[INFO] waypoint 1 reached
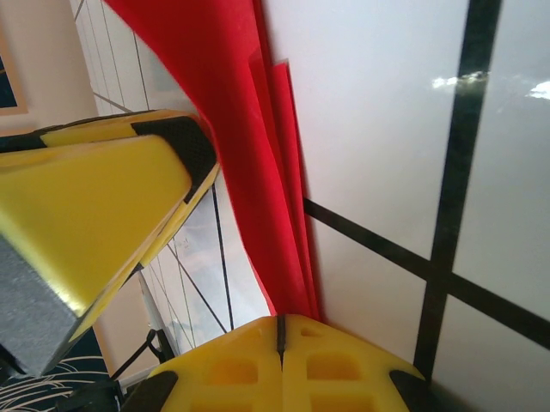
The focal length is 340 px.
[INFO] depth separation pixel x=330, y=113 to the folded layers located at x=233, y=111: 2.5 cm
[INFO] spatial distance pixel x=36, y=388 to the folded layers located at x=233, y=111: 76.4 cm
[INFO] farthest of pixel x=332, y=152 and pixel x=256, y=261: pixel x=256, y=261
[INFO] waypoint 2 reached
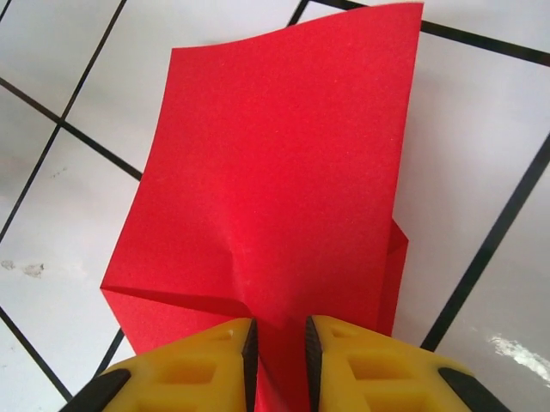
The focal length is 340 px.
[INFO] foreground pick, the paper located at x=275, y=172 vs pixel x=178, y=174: the paper located at x=275, y=172
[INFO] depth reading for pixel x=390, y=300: 10.7 cm
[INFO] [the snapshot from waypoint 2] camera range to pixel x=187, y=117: 12.8 cm
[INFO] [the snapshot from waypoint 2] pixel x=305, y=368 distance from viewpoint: 9.5 cm
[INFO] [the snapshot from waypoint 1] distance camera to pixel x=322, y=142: 7.1 cm
